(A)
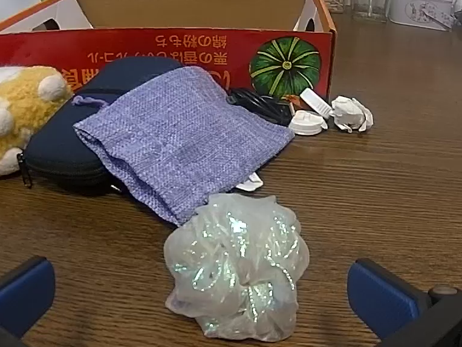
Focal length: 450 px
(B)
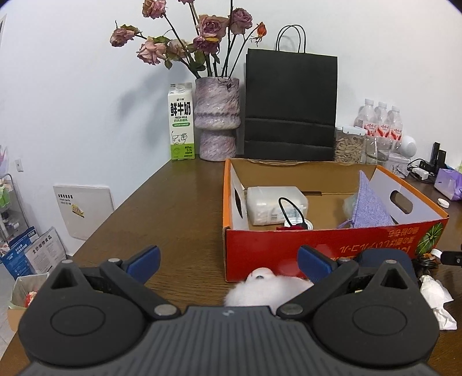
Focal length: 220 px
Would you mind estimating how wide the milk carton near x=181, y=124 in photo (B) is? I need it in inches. Something like 2.9 inches.
